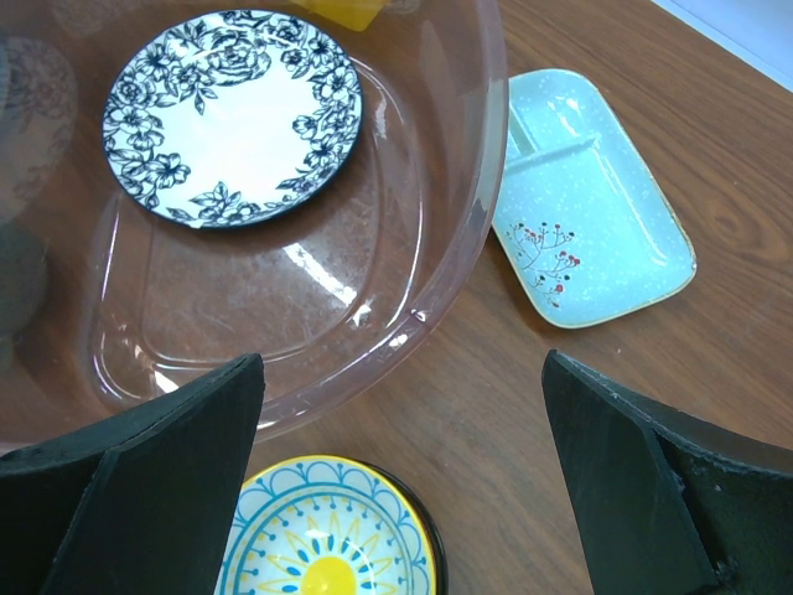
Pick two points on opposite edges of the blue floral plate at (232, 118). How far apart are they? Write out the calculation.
True span ≈ 21.4 cm
Edge pixels: (107, 160), (357, 76)
Apparent span = √((357 - 107)² + (160 - 76)²) = 264 px
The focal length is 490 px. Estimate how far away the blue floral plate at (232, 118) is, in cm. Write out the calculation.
Distance from the camera = focal length · true span / apparent span = 490 · 21.4 / 264 = 39.7 cm
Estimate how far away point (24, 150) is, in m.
0.42
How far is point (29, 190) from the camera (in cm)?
41.0
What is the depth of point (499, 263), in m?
0.39
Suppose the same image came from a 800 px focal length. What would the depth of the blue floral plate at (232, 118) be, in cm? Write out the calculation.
Distance from the camera = focal length · true span / apparent span = 800 · 21.4 / 264 = 64.8 cm
